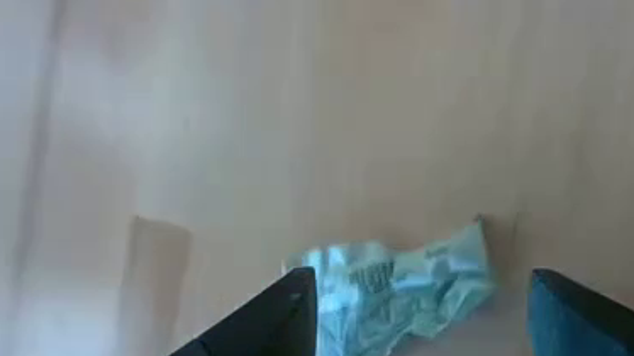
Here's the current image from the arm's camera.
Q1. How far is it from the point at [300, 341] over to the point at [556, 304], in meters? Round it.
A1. 0.04 m

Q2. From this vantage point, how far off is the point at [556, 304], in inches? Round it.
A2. 3 in

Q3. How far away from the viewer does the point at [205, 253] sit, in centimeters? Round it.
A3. 15 cm

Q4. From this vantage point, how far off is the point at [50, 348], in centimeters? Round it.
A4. 18 cm

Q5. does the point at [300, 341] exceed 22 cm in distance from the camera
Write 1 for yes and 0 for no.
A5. 0

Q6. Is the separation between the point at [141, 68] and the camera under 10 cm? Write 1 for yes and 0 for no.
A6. 0

